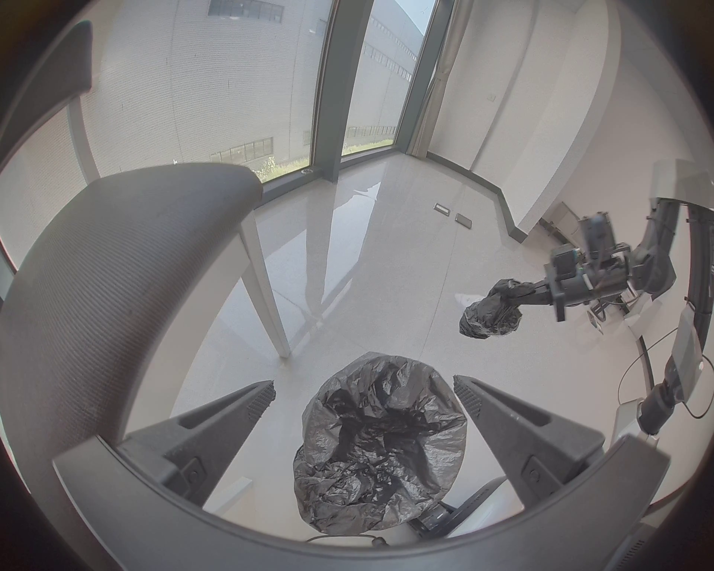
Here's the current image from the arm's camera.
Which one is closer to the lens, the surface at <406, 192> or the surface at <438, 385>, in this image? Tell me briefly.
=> Pretty sure it's the surface at <438, 385>.
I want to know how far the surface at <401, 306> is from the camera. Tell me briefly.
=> I'd estimate 0.638 m.
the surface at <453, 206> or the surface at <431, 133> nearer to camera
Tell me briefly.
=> Pretty sure it's the surface at <453, 206>.
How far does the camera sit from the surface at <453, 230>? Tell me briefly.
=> I'd estimate 1.042 m.
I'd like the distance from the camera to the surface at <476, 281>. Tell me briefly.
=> Maybe 0.806 m.
